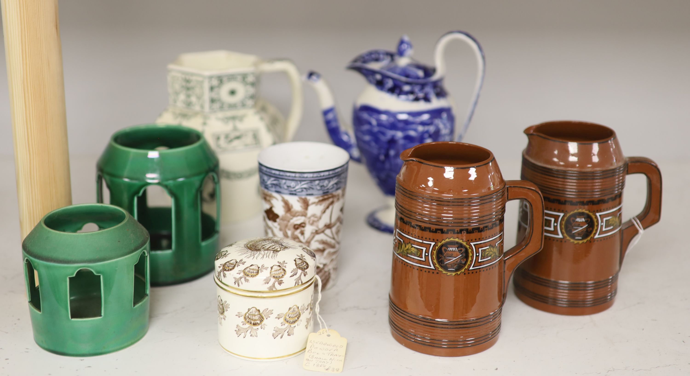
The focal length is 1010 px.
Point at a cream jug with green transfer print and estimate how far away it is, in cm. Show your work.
Location: (232, 118)
Endpoints: (215, 52), (254, 215)
Apparent size = √((254 − 215)² + (215 − 52)²) = 168 px
Physical size ≈ 18.8 cm
Distance from the camera = focal length × physical size / apparent size = 1010 × 18.8 / 168 = 113.0 cm
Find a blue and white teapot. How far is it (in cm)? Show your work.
Location: (397, 111)
Endpoints: (367, 220), (452, 31)
Apparent size = √((452 − 367)² + (220 − 31)²) = 207 px
Physical size ≈ 22.0 cm
Distance from the camera = focal length × physical size / apparent size = 1010 × 22.0 / 207 = 107.3 cm
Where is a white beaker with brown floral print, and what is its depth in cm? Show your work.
Location: (306, 198)
Endpoints: (292, 143), (328, 287)
Apparent size = √((328 − 292)² + (287 − 143)²) = 148 px
Physical size ≈ 14.1 cm
Distance from the camera = focal length × physical size / apparent size = 1010 × 14.1 / 148 = 96.2 cm
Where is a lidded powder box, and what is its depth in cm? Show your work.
Location: (265, 298)
Endpoints: (261, 360), (268, 237)
Apparent size = √((268 − 261)² + (360 − 237)²) = 123 px
Physical size ≈ 10.5 cm
Distance from the camera = focal length × physical size / apparent size = 1010 × 10.5 / 123 = 86.2 cm
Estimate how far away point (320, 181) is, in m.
0.95
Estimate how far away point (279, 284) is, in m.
0.85
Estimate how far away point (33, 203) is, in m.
0.93
